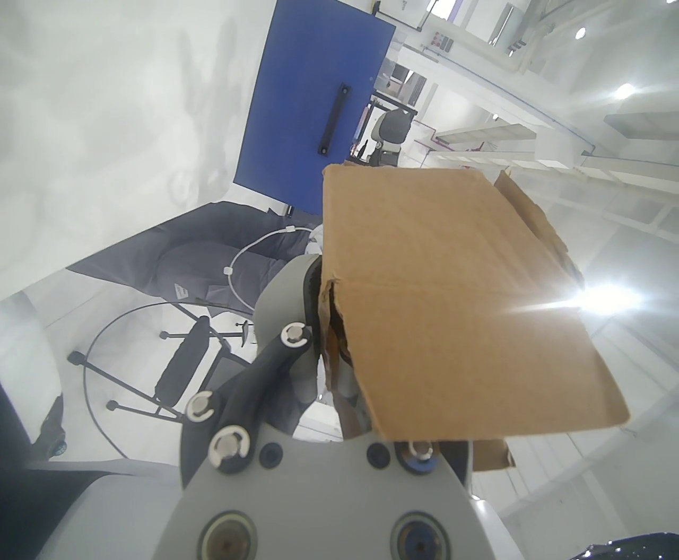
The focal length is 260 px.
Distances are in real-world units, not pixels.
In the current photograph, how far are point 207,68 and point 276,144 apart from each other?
247 mm

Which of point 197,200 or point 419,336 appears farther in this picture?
point 197,200

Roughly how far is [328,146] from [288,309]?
0.532 meters

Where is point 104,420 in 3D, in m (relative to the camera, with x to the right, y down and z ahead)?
(-1.350, 0.843, 1.422)

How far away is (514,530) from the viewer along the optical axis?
397.7cm

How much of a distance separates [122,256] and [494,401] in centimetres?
89.4

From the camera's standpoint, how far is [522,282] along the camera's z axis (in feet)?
0.269

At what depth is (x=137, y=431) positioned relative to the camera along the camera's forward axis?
1839 mm

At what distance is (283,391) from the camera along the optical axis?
0.266ft

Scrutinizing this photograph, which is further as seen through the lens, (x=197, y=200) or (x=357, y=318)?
(x=197, y=200)

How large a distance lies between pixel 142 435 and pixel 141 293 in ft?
4.233

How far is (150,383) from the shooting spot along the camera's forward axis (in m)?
1.875

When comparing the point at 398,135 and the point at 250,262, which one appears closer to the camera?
the point at 398,135

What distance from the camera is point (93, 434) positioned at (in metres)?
1.337

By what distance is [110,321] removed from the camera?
1.269m

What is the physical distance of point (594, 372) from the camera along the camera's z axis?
6.7 centimetres

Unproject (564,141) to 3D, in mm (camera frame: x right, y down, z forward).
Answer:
(4591, -2696, 4614)

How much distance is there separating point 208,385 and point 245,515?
6.170ft

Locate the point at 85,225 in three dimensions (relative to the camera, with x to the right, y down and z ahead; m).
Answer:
(-0.218, -0.049, 0.214)

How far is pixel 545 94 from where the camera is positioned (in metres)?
4.376

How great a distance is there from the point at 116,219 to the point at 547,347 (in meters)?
0.342

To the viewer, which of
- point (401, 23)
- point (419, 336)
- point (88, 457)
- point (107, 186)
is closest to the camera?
point (419, 336)

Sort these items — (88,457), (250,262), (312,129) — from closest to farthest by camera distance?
(312,129), (250,262), (88,457)
